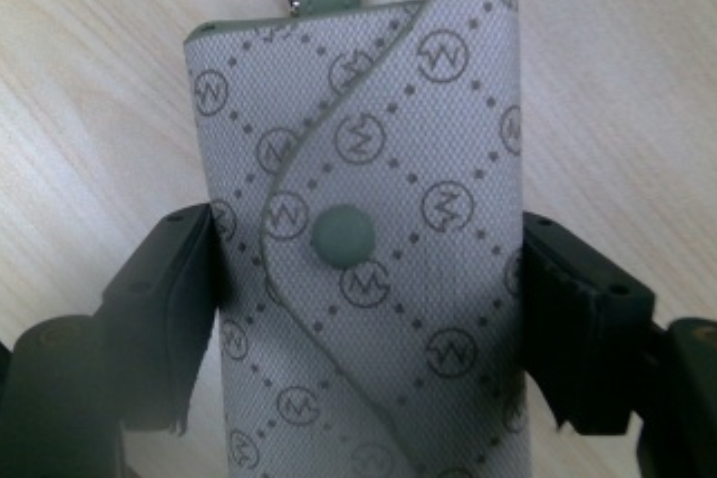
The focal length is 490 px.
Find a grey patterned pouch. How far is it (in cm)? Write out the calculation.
Pixel: (358, 112)
Opposite edges: (217, 223), (519, 214)
Apparent span = √((519 − 217)² + (223 − 214)²) = 302 px
Physical span ≈ 5.1 cm
Depth = focal length × physical span / apparent span = 490 × 5.1 / 302 = 8.3 cm
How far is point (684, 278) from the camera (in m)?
0.116
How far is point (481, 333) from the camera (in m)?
0.079
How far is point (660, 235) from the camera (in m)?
0.114
